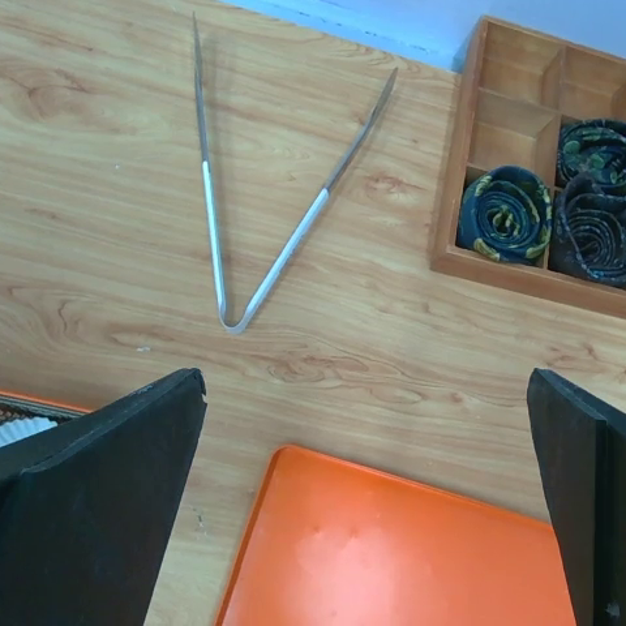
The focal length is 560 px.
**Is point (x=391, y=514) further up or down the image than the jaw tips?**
down

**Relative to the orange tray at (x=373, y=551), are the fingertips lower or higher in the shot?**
higher

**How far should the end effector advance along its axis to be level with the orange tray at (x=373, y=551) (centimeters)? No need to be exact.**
6

